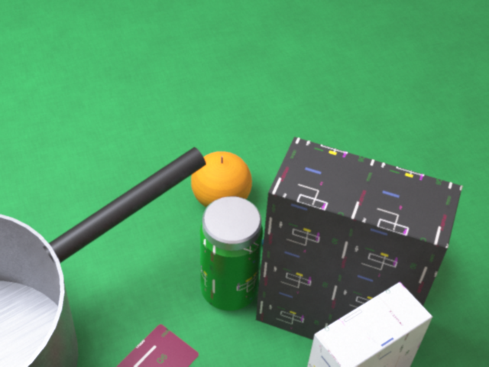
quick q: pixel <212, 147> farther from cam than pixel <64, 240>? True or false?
true
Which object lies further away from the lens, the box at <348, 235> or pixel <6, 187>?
pixel <6, 187>
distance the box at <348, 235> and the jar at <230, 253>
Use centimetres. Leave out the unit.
12.9
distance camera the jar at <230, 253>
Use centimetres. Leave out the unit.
68.5
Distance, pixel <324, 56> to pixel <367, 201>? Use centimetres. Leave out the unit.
48.2
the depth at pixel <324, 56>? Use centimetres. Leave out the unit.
104.0
